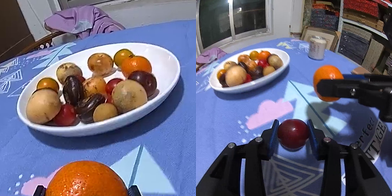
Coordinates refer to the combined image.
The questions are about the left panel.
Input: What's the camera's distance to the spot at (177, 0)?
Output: 120.6 cm.
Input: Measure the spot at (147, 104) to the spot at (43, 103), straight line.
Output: 11.9 cm.
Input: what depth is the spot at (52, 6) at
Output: 144.0 cm.
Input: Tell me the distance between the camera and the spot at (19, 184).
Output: 23.2 cm.
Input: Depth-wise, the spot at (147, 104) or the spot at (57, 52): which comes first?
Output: The spot at (147, 104).
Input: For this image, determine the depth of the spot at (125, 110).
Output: 24.1 cm.
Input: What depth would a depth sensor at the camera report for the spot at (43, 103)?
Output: 25.1 cm.
